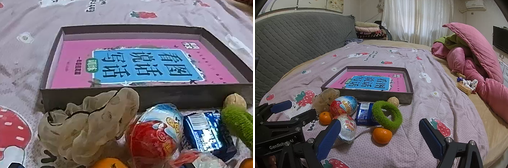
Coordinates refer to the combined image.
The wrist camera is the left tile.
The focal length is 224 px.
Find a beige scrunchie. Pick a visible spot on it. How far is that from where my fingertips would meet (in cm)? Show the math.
Where the fingertips would meet: at (103, 164), depth ≈ 13.1 cm
Beige scrunchie: at (85, 125), depth ≈ 18.9 cm
Ahead = object depth - fingertip depth = 18.9 - 13.1 = 5.8 cm
Right of the fingertips ≈ -1.5 cm
Down from the fingertips ≈ -1.8 cm
Straight-line distance = √(ahead² + right² + down²) = √(5.8² + (-1.5)² + (-1.8)²) = 6.3 cm
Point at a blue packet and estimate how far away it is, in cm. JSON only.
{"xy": [206, 134], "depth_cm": 21.8}
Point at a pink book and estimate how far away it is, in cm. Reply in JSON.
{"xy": [139, 64], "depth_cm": 35.2}
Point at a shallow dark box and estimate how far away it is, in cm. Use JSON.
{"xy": [151, 95], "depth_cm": 25.9}
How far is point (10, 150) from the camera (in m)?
0.22
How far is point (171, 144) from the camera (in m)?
0.19
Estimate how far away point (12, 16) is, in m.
0.53
